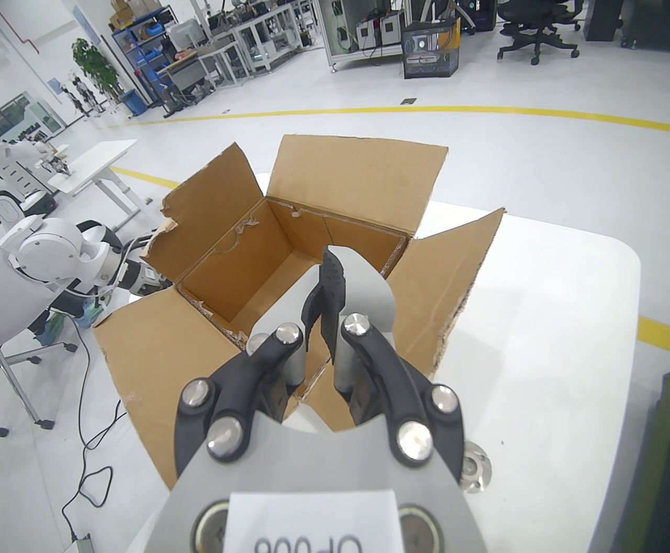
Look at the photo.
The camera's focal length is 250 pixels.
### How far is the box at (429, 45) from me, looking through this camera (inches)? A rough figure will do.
84

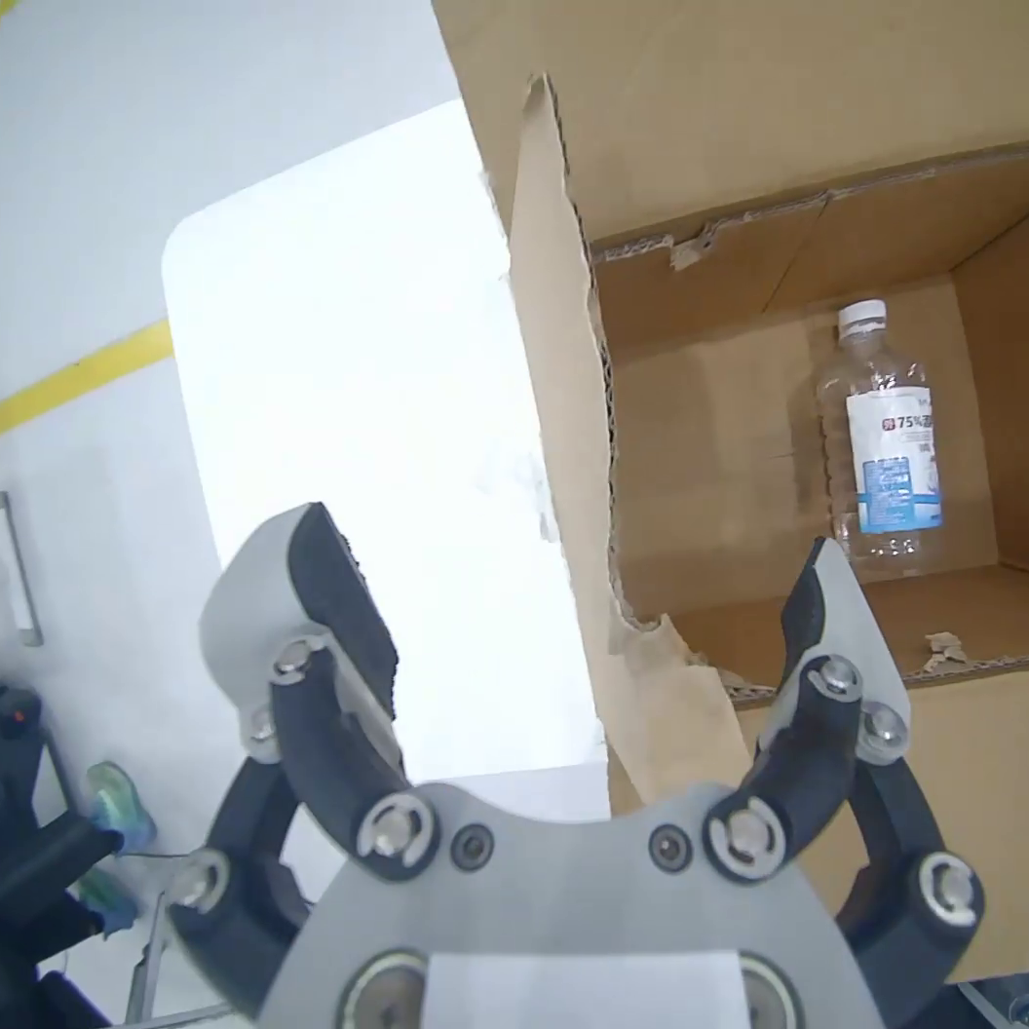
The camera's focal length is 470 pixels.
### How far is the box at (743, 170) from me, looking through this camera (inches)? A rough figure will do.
8

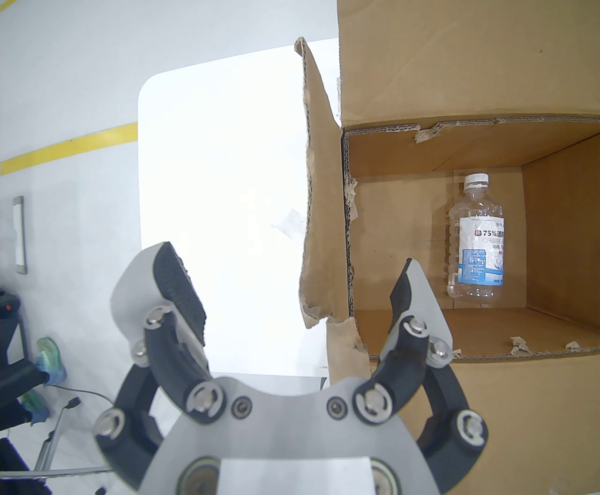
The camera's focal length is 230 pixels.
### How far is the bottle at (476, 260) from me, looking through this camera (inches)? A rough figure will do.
11

